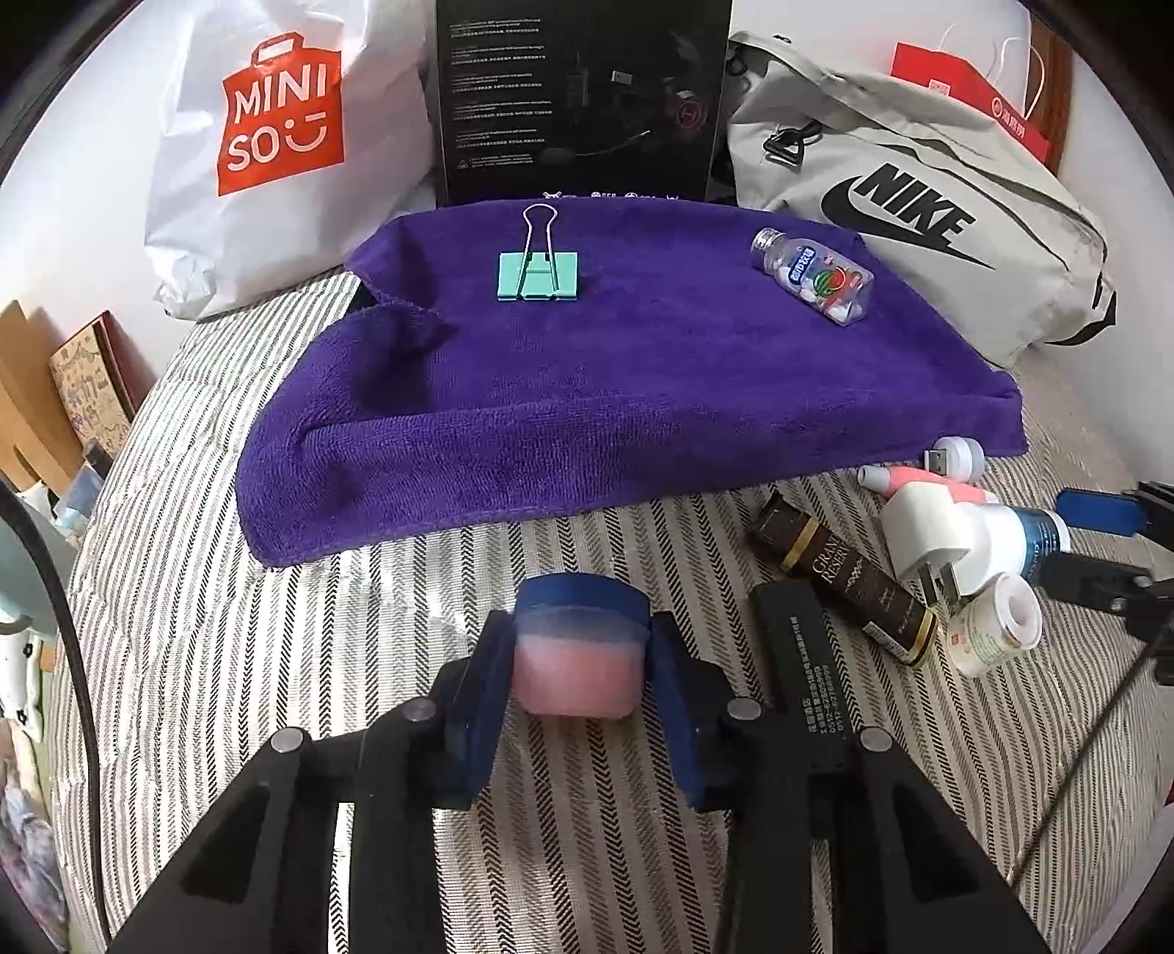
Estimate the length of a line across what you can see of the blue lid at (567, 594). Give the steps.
Real size ≈ 3.4 cm
Edges: (517, 589), (649, 604)
Apparent size = √((649 − 517)² + (604 − 589)²) = 133 px
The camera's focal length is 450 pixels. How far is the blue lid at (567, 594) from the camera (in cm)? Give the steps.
Distance = focal length × real size / apparent size = 450 × 3.4 / 133 = 11.5 cm
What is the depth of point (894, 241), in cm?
23.3
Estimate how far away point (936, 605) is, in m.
0.129
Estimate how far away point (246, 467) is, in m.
0.117
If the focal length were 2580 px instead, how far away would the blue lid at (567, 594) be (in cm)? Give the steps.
Distance = focal length × real size / apparent size = 2580 × 3.4 / 133 = 66.0 cm
